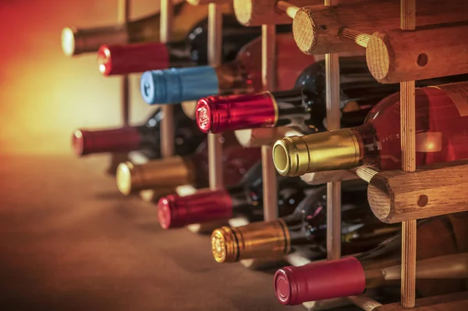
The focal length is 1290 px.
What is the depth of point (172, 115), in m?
1.242
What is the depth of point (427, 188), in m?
0.857
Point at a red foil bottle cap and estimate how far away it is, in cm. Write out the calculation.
Pixel: (319, 281)
Endpoints: (274, 288), (363, 274)
Span in pixels = √((363 - 274)² + (288 - 274)²) = 90 px
True span ≈ 6.2 cm
Depth = focal length × true span / span in pixels = 1290 × 6.2 / 90 = 88.9 cm
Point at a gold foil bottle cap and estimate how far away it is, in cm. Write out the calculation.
Pixel: (317, 153)
Endpoints: (273, 159), (359, 146)
Span in pixels = √((359 - 273)² + (159 - 146)²) = 87 px
True span ≈ 5.9 cm
Depth = focal length × true span / span in pixels = 1290 × 5.9 / 87 = 87.5 cm
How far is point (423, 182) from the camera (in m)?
0.858
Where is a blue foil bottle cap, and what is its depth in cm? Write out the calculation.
Pixel: (179, 84)
Endpoints: (140, 89), (217, 80)
Span in pixels = √((217 - 140)² + (89 - 80)²) = 78 px
True span ≈ 6.3 cm
Depth = focal length × true span / span in pixels = 1290 × 6.3 / 78 = 104.2 cm
